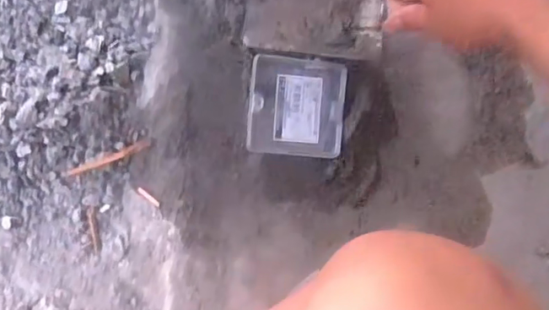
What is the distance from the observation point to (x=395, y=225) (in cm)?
59.7

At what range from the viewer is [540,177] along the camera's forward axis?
63.0 centimetres

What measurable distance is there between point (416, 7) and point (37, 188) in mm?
417

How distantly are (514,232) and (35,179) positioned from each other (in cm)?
55.2

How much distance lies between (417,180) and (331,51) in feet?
0.61

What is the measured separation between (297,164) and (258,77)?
4.10 inches

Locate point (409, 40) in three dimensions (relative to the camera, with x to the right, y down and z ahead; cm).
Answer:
(15.3, -13.0, 58.6)

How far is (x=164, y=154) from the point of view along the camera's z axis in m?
0.56

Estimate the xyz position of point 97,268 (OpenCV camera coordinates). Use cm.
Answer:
(-19.4, 12.4, 56.8)

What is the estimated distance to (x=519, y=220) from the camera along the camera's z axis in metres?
0.63

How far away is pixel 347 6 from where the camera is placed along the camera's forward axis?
0.54 m

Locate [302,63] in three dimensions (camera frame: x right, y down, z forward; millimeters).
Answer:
(30, -97, 553)

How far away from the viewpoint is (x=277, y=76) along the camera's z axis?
0.54m

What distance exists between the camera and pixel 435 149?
24.02 inches

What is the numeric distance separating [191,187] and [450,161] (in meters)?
0.30

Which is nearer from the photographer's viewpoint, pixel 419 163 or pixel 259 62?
pixel 259 62

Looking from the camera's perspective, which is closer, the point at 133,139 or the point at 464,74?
the point at 133,139

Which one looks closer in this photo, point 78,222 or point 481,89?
point 78,222

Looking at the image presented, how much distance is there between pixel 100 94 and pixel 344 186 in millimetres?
280

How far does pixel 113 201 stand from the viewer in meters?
0.56

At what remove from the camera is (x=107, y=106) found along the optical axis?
546mm
